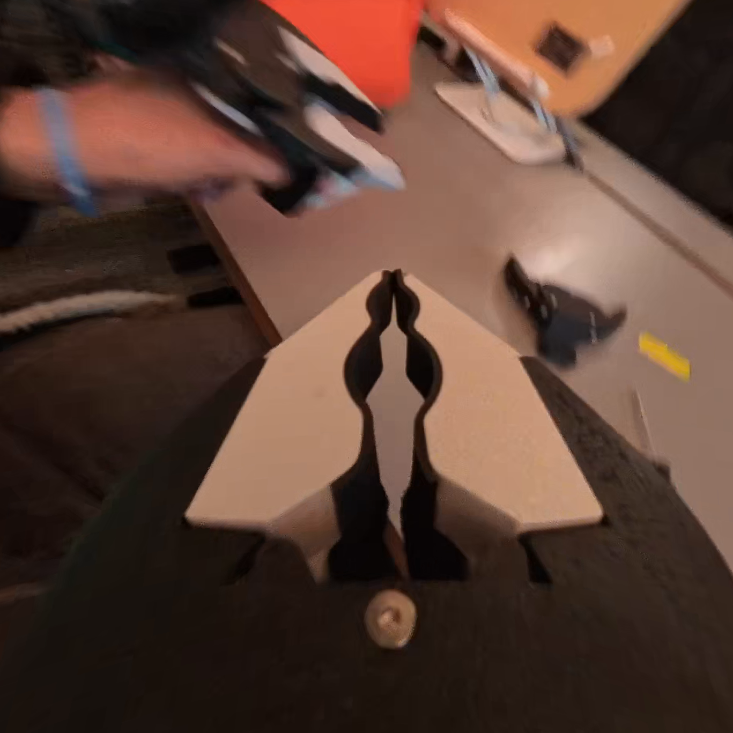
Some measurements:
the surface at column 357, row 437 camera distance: 3.1 in
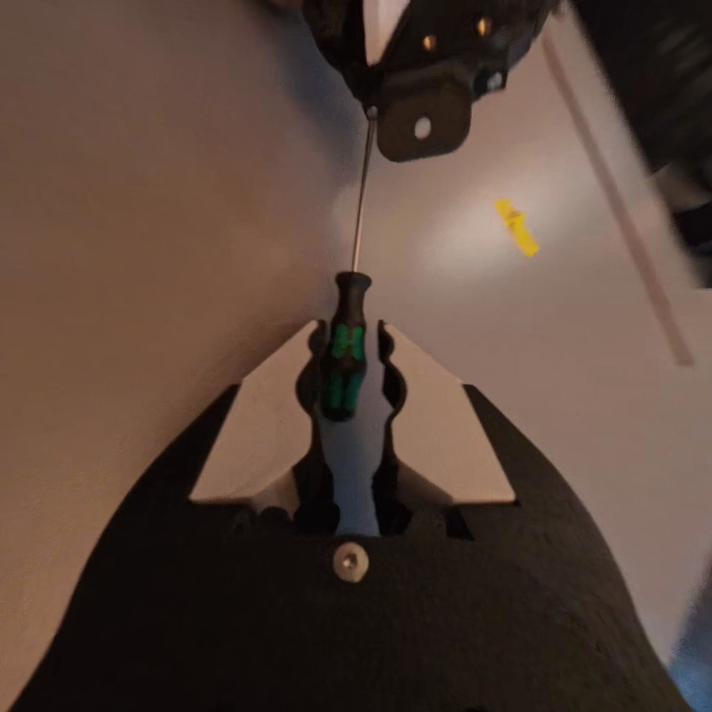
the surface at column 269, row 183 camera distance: 6.4 in
